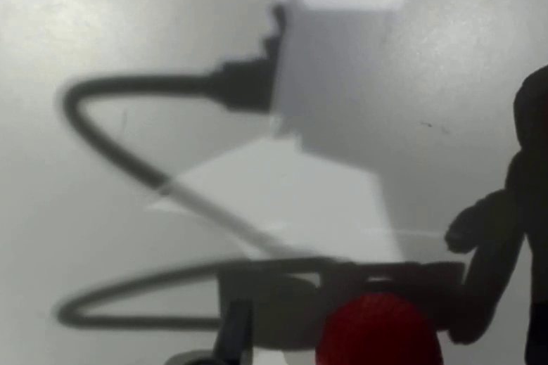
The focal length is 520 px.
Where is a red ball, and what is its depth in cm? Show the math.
Pixel: (378, 356)
Edges: (316, 361), (442, 361)
Span in the image = 442 − 316 = 126 px
Actual span ≈ 4.2 cm
Depth = focal length × actual span ÷ span in the image = 520 × 4.2 ÷ 126 = 17.3 cm
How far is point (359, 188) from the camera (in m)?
0.179
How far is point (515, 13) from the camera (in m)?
0.161
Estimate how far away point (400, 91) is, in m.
0.168
